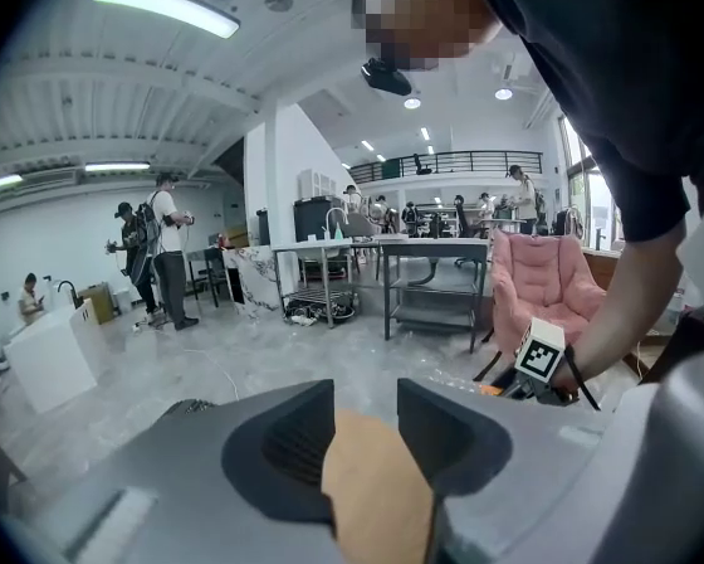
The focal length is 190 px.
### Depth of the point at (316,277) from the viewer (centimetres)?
231.9 cm

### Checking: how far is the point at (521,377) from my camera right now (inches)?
9.3 in

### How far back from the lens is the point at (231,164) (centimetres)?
300.1 cm

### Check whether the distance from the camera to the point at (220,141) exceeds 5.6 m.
No

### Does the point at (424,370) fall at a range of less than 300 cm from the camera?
Yes

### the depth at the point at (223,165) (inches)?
118.8 in

